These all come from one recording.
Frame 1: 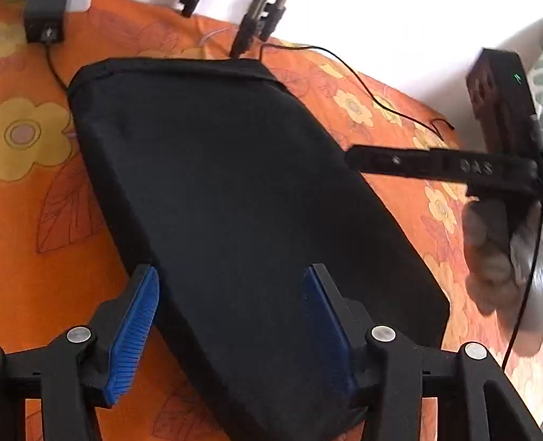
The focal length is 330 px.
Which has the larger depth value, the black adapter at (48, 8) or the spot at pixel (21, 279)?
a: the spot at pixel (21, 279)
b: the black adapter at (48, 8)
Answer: b: the black adapter at (48, 8)
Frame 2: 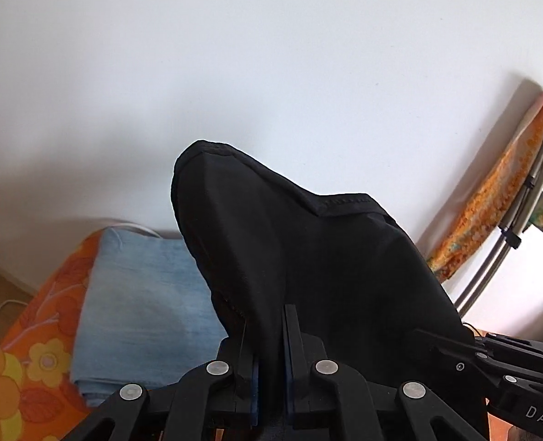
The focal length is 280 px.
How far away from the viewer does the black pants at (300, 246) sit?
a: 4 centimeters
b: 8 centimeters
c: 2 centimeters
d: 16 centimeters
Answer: d: 16 centimeters
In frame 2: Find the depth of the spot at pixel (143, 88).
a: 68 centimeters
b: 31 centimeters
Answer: b: 31 centimeters
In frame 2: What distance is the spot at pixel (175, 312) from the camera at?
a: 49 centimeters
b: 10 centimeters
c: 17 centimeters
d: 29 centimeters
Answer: d: 29 centimeters
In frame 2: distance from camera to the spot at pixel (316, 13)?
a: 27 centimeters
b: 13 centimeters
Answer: a: 27 centimeters
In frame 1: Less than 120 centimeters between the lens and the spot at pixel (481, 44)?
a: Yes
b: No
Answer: a: Yes
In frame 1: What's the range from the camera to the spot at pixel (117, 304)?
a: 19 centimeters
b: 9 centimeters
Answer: b: 9 centimeters
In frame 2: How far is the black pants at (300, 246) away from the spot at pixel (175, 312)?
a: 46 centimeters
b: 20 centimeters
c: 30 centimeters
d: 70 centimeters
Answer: b: 20 centimeters
